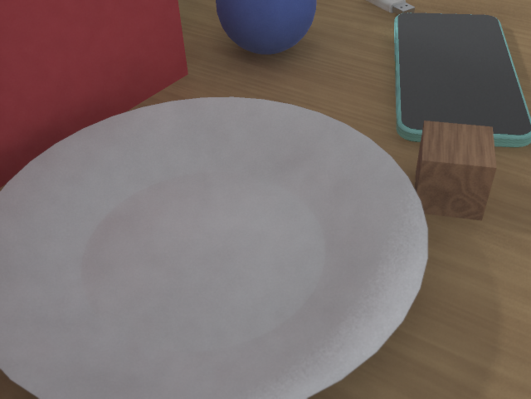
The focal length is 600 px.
Q1. Work out how far the plug located at (393,6) is from the camera's viewpoint. (in centimetres) Digits only.
A1. 44.9

Q2. Identify whichever of point (428,66) and point (17,238) lies farther from the camera.
A2. point (428,66)

Q3. Which is farther out, the phone located at (457,76) or point (280,244)?
A3. phone located at (457,76)

Q4. What's the camera's distance to the block located at (455,169) in centimetres? Digits only.
A4. 26.7

Q5. How far from the camera would you say the plate located at (205,254) is in centimetres? Digits only.
A5. 26.8

Q6. distance camera point (294,153)
(in centimetres) Digits only.
A6. 30.8

Q7. What depth would a depth sensor at the camera report for point (228,159) in centimetres? Digits only.
A7. 31.5

